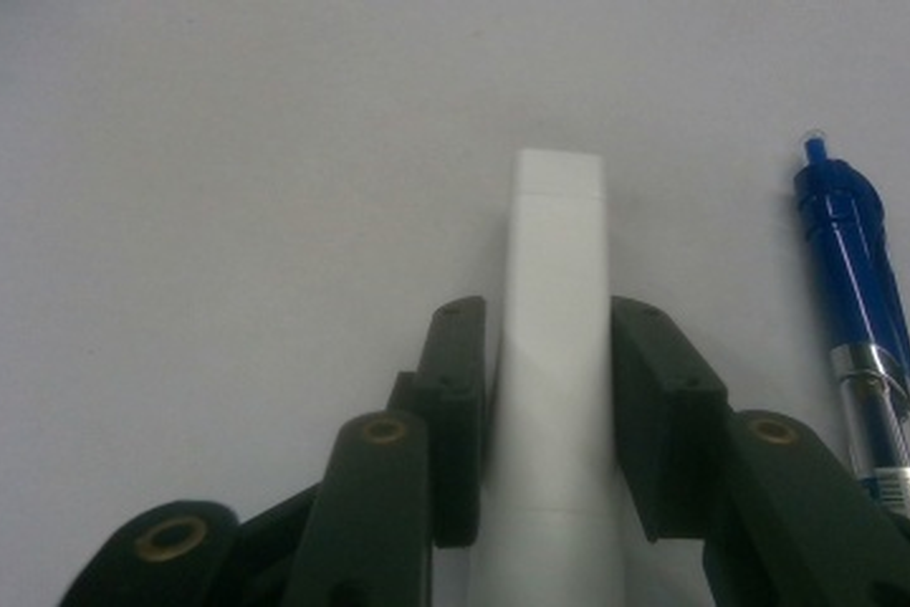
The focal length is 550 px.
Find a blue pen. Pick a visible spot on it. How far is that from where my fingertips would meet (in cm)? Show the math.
Where the fingertips would meet: pixel (538, 335), depth ≈ 11.2 cm
Blue pen: pixel (860, 342), depth ≈ 10.4 cm
Ahead = object depth − fingertip depth = 10.4 − 11.2 = -0.8 cm
Right of the fingertips ≈ 6.1 cm
Down from the fingertips ≈ 0.1 cm
Straight-line distance = √(ahead² + right² + down²) = √((-0.8)² + 6.1² + 0.1²) = 6.2 cm
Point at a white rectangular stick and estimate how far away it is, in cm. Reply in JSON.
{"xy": [554, 380], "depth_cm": 7.8}
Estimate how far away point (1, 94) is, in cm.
16.6
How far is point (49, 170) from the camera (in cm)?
15.2
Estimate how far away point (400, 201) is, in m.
0.140
